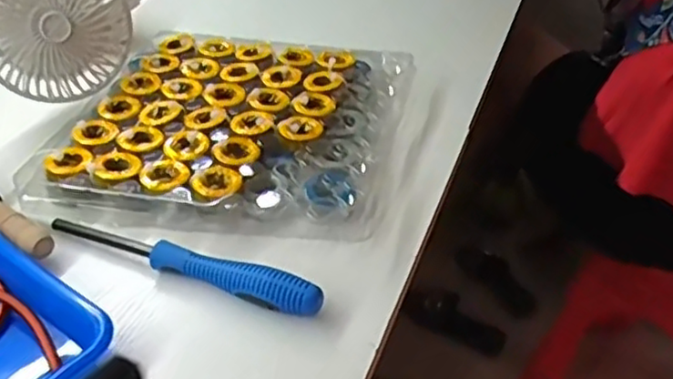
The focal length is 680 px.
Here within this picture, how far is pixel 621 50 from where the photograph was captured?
3.036ft

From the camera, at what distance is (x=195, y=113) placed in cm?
63.5

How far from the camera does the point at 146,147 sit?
59.4 centimetres

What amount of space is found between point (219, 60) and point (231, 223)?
23.6cm

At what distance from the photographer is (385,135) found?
63.7cm

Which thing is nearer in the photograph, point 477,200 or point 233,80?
point 233,80

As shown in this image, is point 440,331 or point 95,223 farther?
point 440,331

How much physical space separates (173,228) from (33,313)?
130 mm

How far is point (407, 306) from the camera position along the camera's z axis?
4.677 ft

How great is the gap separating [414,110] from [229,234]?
0.247 m

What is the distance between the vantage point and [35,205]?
57.2 centimetres

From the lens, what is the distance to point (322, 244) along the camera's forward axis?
0.527 meters

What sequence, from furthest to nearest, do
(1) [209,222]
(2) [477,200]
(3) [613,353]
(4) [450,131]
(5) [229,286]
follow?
1. (2) [477,200]
2. (3) [613,353]
3. (4) [450,131]
4. (1) [209,222]
5. (5) [229,286]

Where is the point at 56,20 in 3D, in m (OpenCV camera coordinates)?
(-0.264, -0.159, 0.639)

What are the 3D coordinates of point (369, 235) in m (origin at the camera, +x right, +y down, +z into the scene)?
(0.027, 0.038, 0.559)

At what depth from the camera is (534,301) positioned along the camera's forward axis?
1.434m

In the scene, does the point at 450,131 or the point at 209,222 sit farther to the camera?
the point at 450,131

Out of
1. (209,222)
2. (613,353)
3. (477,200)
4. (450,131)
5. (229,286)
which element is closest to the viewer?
(229,286)

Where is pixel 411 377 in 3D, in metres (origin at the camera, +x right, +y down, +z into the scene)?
(0.146, 0.368, 1.326)

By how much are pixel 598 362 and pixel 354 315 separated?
1.060 metres

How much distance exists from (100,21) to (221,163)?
230 mm

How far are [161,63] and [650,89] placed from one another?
605mm

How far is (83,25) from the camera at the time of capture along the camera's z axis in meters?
0.680
